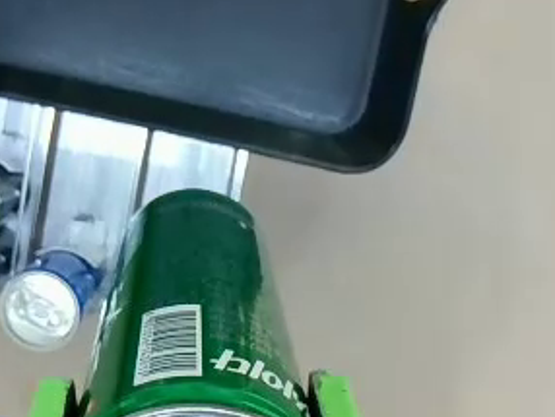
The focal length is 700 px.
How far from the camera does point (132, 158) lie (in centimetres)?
55.0

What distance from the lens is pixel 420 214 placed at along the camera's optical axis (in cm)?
58.6

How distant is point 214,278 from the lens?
0.570 ft

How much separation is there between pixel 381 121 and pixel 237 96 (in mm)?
83

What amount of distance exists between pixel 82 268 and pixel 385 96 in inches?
9.22

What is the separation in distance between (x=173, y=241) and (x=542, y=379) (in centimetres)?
52.5

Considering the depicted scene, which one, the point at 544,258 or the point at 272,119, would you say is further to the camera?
the point at 544,258

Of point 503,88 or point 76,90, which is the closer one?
point 76,90

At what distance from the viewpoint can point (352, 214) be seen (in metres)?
0.580

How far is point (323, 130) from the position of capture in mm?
406

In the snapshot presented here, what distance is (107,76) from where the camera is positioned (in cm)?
38.7

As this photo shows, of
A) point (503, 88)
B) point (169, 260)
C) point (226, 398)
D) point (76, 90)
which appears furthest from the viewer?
point (503, 88)

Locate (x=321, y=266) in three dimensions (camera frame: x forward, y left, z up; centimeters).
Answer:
(58.2, -3.6, -4.8)

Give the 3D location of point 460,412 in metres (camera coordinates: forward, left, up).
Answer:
(0.612, -0.169, -0.184)

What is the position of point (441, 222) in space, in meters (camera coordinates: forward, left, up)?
(0.588, -0.139, -0.012)

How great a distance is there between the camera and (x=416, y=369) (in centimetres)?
60.2

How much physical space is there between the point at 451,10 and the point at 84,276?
36.4 cm

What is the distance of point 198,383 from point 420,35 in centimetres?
29.5

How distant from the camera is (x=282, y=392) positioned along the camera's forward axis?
13.4 centimetres

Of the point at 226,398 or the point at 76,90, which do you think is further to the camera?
the point at 76,90

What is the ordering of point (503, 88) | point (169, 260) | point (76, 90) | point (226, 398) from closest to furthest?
point (226, 398) → point (169, 260) → point (76, 90) → point (503, 88)

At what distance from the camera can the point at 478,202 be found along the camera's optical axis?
59.0cm

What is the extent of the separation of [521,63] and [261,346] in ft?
1.664
